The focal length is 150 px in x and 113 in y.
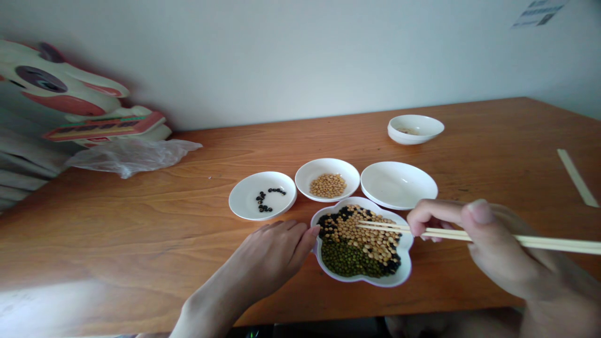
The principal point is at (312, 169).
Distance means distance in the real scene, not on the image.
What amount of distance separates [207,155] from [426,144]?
0.608 metres

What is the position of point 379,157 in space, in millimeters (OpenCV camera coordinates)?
(165, -40, 359)

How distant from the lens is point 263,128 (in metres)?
0.505

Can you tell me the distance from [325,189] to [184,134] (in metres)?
0.580

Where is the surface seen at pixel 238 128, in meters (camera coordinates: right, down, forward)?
(-0.264, -0.197, 0.522)

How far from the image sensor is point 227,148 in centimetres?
43.5

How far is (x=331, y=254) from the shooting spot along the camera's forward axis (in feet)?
0.683

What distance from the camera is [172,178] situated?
1.221 feet

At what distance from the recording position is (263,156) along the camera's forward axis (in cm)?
39.8

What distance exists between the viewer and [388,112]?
534 millimetres

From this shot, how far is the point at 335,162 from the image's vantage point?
0.297m

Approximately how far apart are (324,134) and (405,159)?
238 millimetres

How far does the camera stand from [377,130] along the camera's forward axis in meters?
0.441

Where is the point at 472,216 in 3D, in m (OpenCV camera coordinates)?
(0.107, 0.042, 0.097)

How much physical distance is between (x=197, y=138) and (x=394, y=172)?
0.602m

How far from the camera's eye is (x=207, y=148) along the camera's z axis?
1.468 feet

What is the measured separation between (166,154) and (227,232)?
340 mm

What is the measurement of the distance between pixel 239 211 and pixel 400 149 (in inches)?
16.24
